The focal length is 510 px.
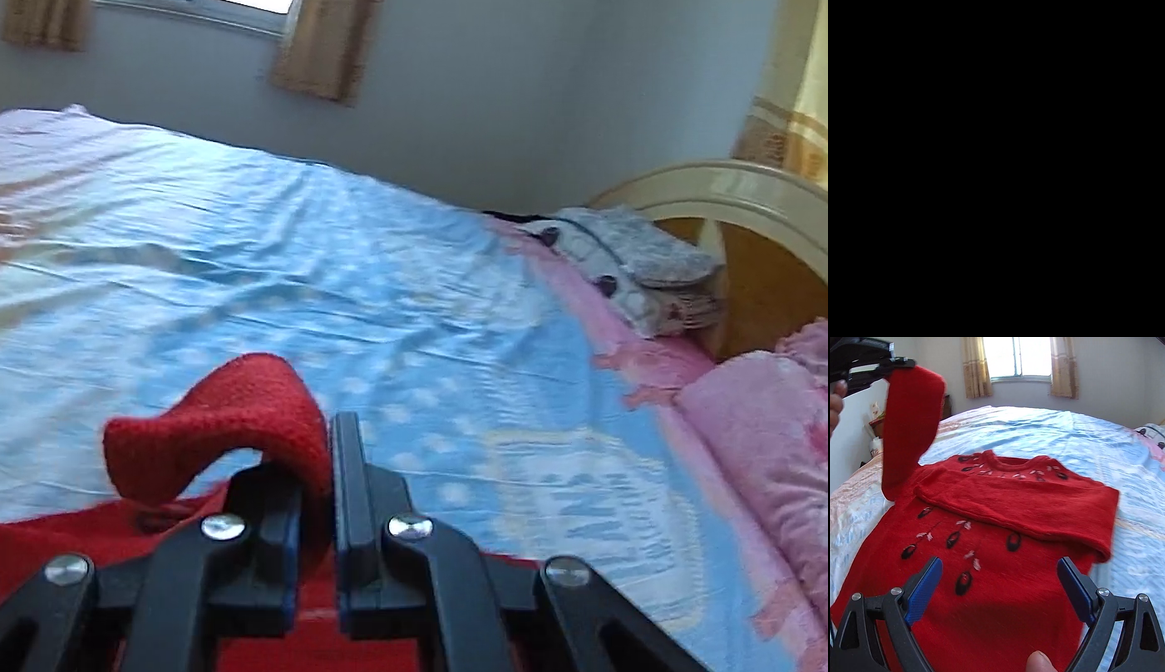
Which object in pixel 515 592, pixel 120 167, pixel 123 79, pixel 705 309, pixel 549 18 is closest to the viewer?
pixel 515 592

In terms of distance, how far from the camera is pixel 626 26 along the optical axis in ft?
5.535

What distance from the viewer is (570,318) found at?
3.256 ft

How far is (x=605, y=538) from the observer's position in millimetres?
498

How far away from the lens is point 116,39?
1.473 metres

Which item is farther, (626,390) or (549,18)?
(549,18)

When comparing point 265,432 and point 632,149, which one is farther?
point 632,149

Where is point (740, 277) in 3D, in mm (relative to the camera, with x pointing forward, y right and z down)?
(1165, 894, -133)

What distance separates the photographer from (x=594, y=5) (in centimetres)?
186.5

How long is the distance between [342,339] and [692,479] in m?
0.557

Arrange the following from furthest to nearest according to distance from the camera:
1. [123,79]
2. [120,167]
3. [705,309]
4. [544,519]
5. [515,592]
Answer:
[123,79]
[705,309]
[120,167]
[544,519]
[515,592]

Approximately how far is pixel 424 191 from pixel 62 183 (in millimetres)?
1665

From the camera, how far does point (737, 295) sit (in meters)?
1.169

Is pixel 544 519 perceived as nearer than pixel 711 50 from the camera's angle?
Yes

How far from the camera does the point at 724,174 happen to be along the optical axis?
1236mm

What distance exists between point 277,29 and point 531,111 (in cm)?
115.3

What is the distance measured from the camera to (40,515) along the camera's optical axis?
0.270 m

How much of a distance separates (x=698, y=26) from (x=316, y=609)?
192.7cm

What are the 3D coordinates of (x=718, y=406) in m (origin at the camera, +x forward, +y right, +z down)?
(0.798, 0.558, 0.134)

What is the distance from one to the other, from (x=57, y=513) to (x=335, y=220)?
2.616 ft

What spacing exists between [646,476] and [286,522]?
26.18 inches

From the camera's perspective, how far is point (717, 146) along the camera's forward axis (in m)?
1.296

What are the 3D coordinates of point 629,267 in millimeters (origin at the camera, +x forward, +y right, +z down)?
(1227, 562, -163)
